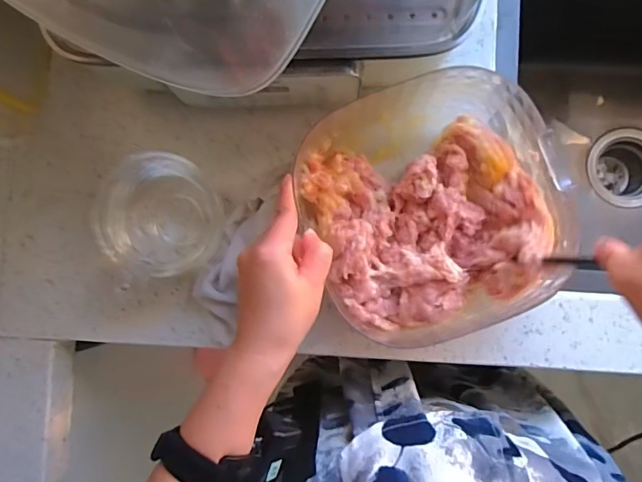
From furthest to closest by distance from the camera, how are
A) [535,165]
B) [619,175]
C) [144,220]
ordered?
[619,175] → [144,220] → [535,165]

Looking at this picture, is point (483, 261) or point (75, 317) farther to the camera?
point (75, 317)

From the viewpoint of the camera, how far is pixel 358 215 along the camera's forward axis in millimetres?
420

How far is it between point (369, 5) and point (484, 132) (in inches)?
5.67

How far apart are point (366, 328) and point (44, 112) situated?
0.374 meters

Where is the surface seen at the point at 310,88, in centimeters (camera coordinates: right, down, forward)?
(-0.9, -12.8, 39.2)

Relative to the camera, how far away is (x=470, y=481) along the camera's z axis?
0.328 meters

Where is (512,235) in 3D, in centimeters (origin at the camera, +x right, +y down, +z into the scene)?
(15.7, -0.4, 38.3)

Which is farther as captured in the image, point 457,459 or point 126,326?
point 126,326

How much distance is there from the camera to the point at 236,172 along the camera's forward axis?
0.458 metres

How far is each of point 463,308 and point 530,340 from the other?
7.9 centimetres

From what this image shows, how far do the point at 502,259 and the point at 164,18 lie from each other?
305 millimetres

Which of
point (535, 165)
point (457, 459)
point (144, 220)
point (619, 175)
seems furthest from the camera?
point (619, 175)

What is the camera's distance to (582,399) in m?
1.086

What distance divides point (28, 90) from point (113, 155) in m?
0.112

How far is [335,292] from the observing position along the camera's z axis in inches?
15.94

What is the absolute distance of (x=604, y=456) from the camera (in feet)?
1.402

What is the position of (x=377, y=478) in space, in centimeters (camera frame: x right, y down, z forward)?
(4.0, 16.8, 33.1)

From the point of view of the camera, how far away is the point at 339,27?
359 mm

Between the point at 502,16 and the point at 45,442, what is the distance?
23.71 inches

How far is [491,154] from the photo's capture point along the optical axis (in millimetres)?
396

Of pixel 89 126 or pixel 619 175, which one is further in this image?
pixel 619 175

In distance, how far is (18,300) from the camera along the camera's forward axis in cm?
45.3
